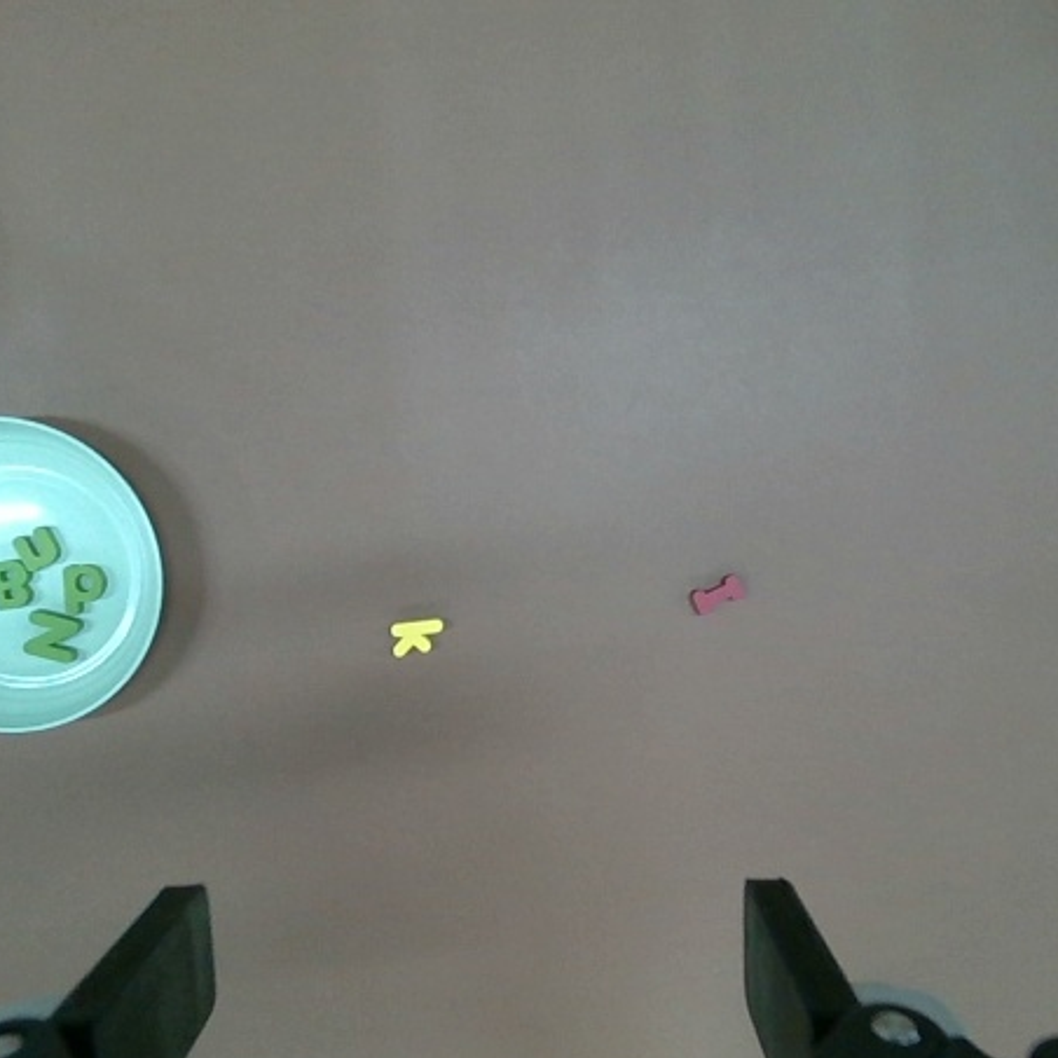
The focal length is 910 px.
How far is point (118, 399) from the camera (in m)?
0.571
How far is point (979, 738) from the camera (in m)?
0.619
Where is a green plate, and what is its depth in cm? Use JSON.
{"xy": [1, 574], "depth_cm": 57.8}
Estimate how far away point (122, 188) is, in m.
0.554
